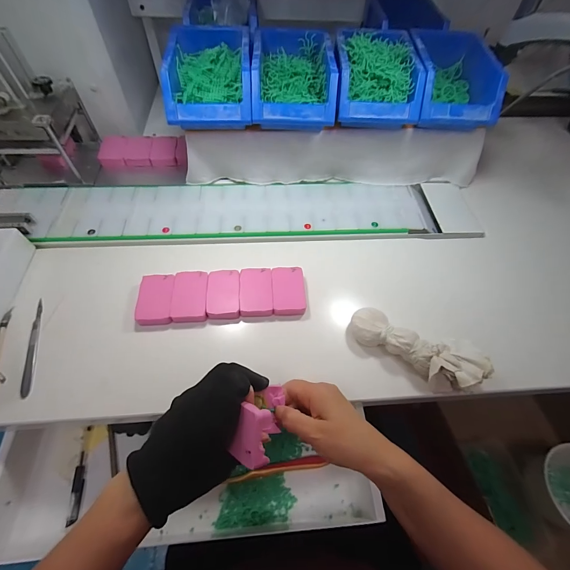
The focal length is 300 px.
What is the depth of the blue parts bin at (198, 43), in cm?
46.7
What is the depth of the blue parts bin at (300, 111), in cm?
47.9
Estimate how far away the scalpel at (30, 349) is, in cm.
38.1
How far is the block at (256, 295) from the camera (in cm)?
42.8
